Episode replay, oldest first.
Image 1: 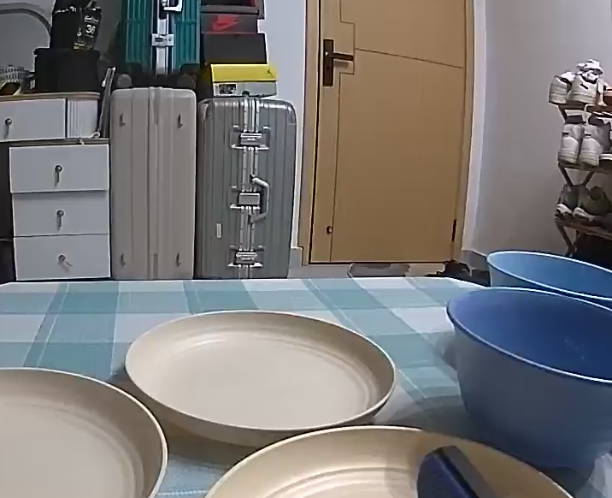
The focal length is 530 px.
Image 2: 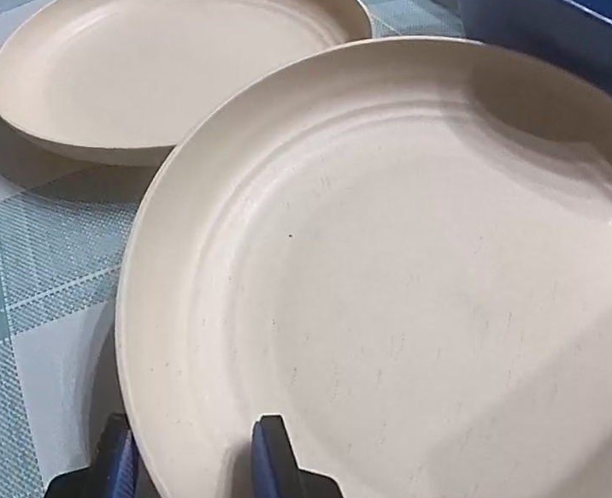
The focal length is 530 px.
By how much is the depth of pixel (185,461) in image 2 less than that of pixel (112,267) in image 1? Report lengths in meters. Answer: 2.01 m
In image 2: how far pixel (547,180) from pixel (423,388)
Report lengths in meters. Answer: 0.11 m
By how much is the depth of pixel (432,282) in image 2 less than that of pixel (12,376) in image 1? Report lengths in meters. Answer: 0.17 m
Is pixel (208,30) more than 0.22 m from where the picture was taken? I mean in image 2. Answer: Yes
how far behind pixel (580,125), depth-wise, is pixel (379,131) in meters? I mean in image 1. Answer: 0.97 m
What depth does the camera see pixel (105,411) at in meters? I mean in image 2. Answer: 0.17 m
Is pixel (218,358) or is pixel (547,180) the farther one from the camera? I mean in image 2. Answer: Pixel (547,180)
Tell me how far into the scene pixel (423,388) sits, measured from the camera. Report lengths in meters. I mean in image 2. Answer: 0.16 m
